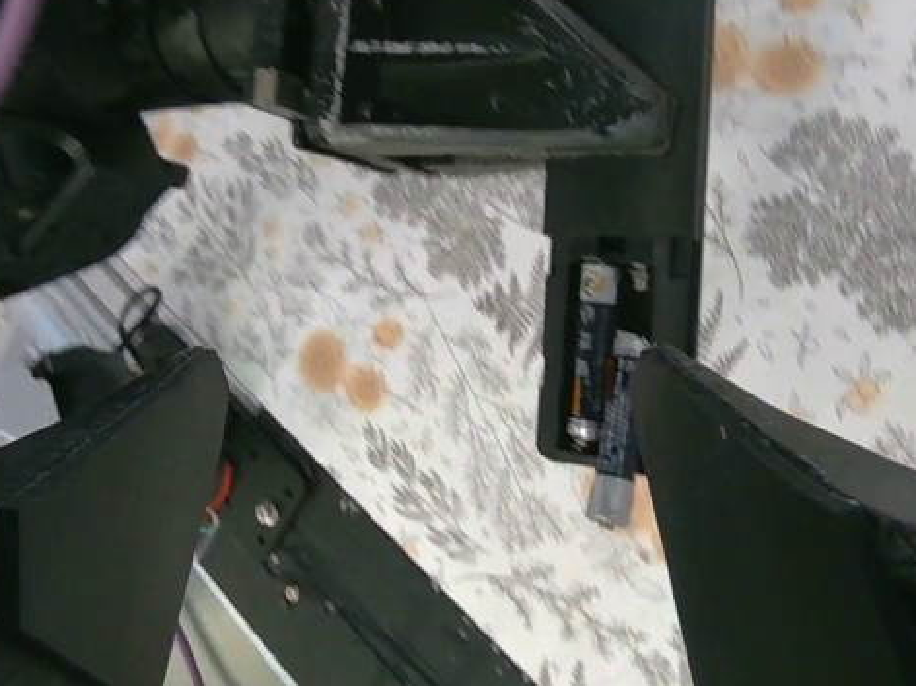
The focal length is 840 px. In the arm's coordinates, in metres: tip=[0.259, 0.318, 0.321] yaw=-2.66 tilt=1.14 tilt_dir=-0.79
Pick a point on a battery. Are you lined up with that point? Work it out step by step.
Battery: at (598, 276)
Spot straight below the gripper: (567, 377)
Gap right in the picture ≈ 0.008 m
Gap up in the picture ≈ 0.023 m
Picture right, in the arm's axes = (cos(yaw), sin(yaw)) = (cos(-2.66), sin(-2.66)) = (-0.886, -0.463)
Picture up, in the arm's axes = (-sin(yaw), cos(yaw)) = (0.463, -0.886)
Move = gap right × picture right + gap up × picture up = 0.008 × (-0.886, -0.463) + 0.023 × (0.463, -0.886) = (0.004, -0.024) m
New position = tip + move = (0.259, 0.318) + (0.004, -0.024) = (0.263, 0.294) m
Distance to move = √(0.004² + (-0.024)²) = 0.024 m
Lined up (within 0.02 m)? 0.024 ≥ 0.02, so no
